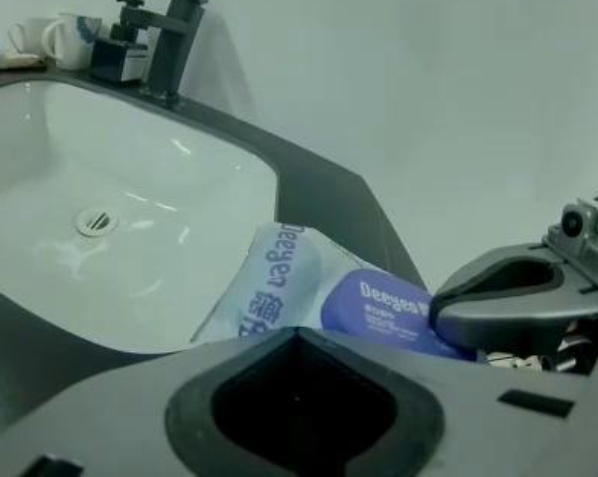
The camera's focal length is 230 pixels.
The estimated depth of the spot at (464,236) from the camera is 0.577m.
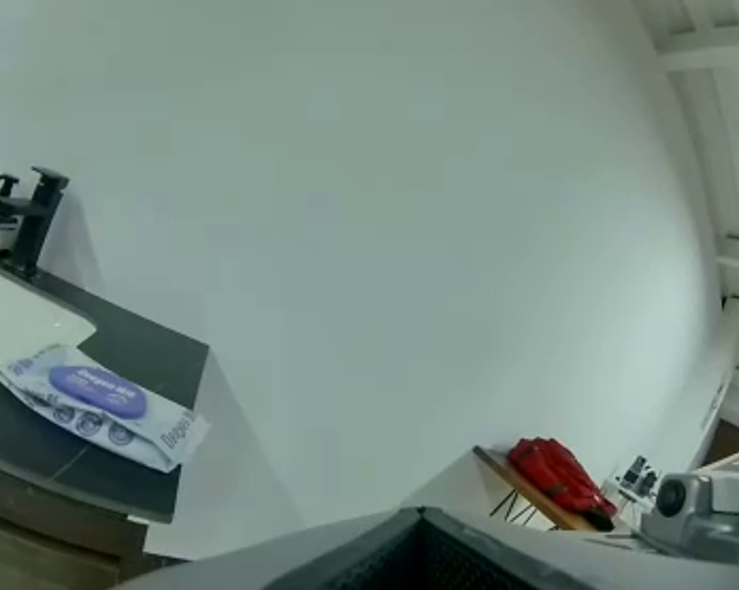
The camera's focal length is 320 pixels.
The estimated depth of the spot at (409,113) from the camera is 0.708m.
